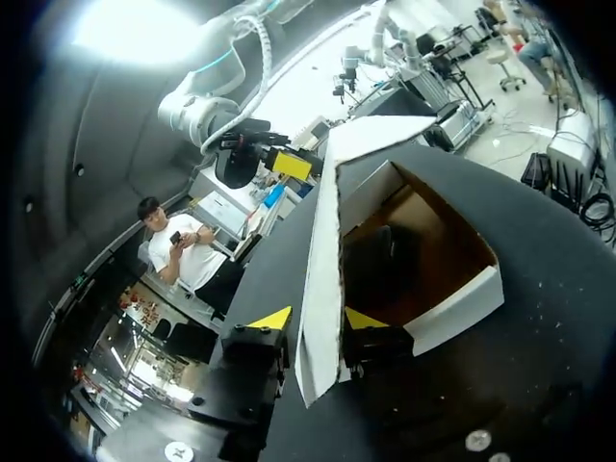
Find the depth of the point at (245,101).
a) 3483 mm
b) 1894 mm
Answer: a
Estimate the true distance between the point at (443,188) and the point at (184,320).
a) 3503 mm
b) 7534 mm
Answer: a
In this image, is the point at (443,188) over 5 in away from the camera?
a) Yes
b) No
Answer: a
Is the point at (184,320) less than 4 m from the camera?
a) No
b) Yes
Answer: b
